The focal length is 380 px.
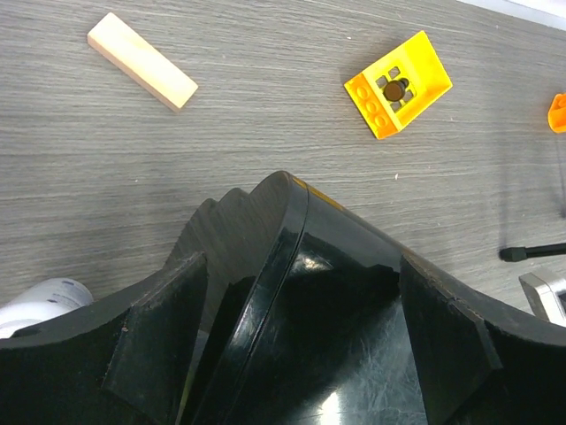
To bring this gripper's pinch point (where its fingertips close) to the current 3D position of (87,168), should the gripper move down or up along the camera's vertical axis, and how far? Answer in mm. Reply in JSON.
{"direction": "up", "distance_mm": 49}

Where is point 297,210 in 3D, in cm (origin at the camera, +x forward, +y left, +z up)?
(13.6, -0.5, 0.1)

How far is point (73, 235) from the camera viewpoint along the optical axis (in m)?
0.267

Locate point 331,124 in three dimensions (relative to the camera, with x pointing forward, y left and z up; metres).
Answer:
(0.358, -0.046, 0.083)

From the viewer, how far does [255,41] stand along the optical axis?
1.087 feet

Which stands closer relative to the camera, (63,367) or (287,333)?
(63,367)

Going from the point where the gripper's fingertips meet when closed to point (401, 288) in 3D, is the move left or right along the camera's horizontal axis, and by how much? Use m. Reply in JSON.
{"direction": "right", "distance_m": 0.038}

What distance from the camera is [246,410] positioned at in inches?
4.69

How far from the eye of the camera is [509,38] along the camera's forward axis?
1.584ft

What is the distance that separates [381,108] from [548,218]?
0.321 metres

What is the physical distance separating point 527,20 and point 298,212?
560 millimetres

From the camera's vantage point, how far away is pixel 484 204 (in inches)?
17.35

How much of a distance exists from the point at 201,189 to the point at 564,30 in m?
0.597

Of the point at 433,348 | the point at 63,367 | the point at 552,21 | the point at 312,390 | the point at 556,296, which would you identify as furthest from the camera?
the point at 552,21

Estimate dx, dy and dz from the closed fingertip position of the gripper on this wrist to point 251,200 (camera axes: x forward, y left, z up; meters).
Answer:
(0.022, 0.021, 0.024)

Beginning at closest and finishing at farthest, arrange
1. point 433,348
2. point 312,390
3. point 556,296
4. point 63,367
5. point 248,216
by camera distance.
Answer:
point 63,367
point 433,348
point 312,390
point 248,216
point 556,296

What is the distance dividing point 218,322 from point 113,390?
0.054m

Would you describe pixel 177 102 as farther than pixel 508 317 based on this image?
Yes

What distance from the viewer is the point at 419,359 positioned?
119 millimetres

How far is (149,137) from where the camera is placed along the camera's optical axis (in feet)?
0.955

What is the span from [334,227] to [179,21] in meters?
0.248

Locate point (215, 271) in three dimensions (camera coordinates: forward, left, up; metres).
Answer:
(0.167, 0.029, -0.025)

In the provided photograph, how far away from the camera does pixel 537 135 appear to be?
49.6cm

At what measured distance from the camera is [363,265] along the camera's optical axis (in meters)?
0.141

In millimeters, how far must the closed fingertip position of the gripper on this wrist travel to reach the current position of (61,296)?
126

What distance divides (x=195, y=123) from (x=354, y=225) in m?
0.198
